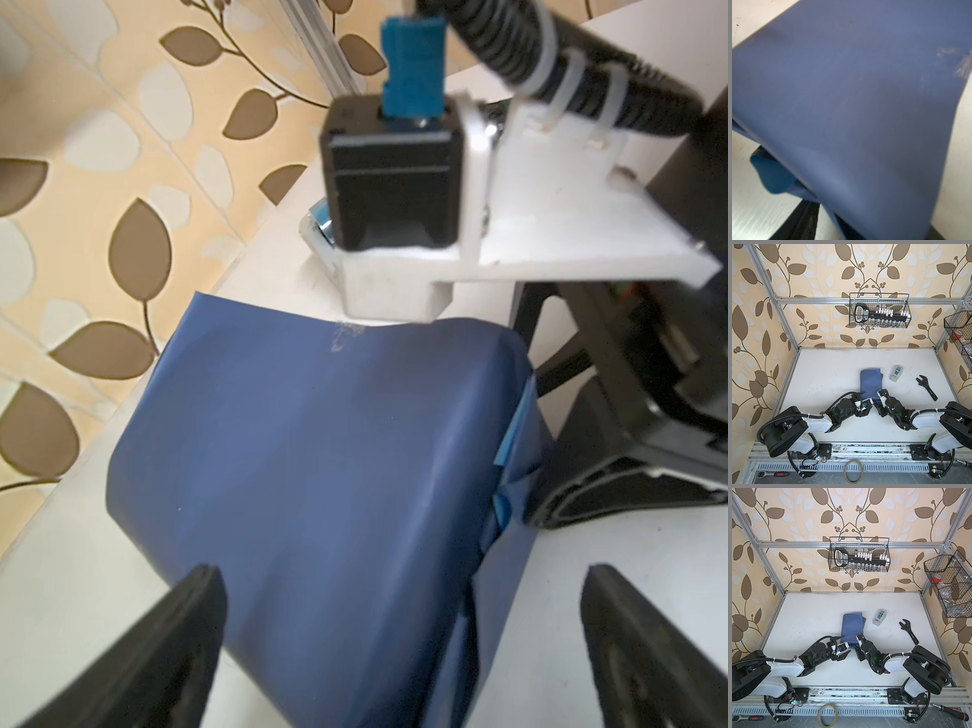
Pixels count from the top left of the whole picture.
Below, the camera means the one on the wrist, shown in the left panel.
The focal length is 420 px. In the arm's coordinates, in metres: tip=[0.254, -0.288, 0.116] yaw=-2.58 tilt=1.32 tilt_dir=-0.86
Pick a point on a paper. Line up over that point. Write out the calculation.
Paper: pixel (314, 442)
Going straight down, the gripper lands at: (542, 687)
Offset right in the image ≈ -0.057 m
Offset up in the image ≈ 0.073 m
Image right, in the arm's axes = (cos(yaw), sin(yaw)) = (cos(-2.58), sin(-2.58)) = (-0.846, -0.533)
Image up, in the arm's axes = (-sin(yaw), cos(yaw)) = (0.533, -0.846)
Move = offset right × image right + offset up × image up = -0.057 × (-0.846, -0.533) + 0.073 × (0.533, -0.846) = (0.087, -0.031) m
Goal = tip + move = (0.254, -0.288) + (0.087, -0.031) = (0.341, -0.319) m
Length of the move = √(0.087² + (-0.031)²) = 0.092 m
Already lined up (within 0.02 m)? 0.092 ≥ 0.02, so no
